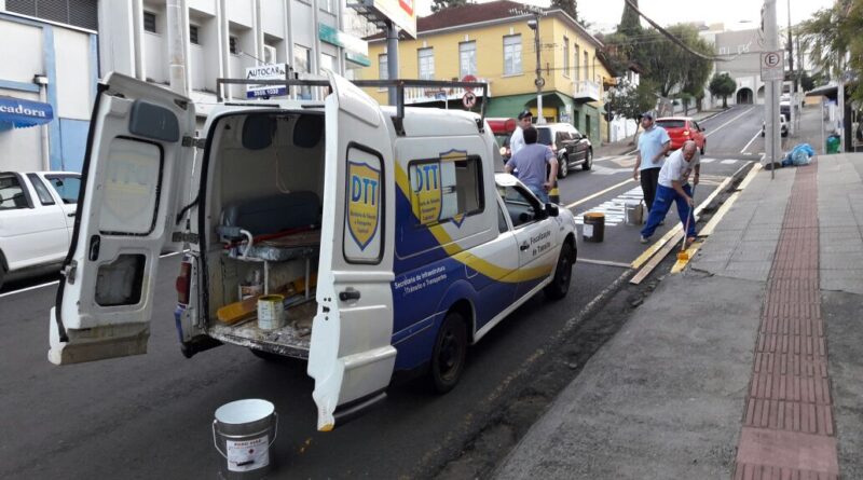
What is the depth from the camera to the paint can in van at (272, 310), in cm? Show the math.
Opposite edges: (270, 294), (270, 330)
True span parallel to the image plane ≈ 26.8 cm
Span in pixels = 330 − 294 = 36 px
Focal length ≈ 680 px
Depth = focal length × true span ÷ span in pixels = 680 × 26.8 ÷ 36 = 506.2 cm
